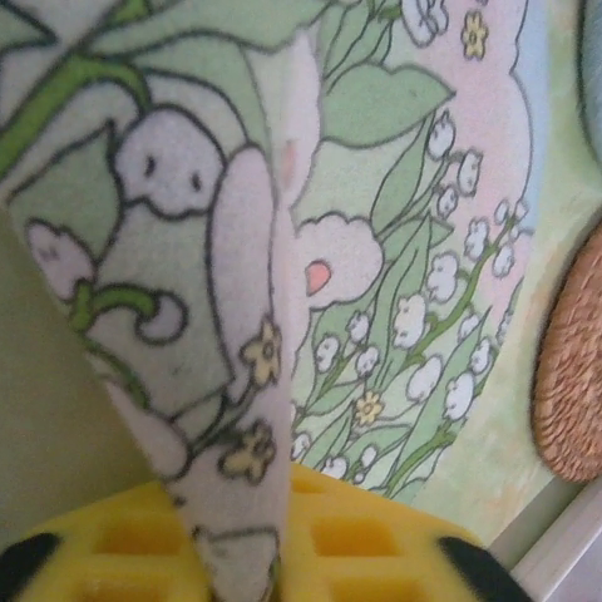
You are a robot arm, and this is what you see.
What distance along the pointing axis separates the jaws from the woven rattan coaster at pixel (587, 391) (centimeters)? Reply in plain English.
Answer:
Around 6.2 cm to go.
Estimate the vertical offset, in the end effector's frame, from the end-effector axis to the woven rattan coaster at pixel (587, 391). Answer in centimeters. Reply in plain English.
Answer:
The gripper should go 3.4 cm down.
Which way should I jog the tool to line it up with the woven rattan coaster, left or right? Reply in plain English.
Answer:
Confirmed: right.
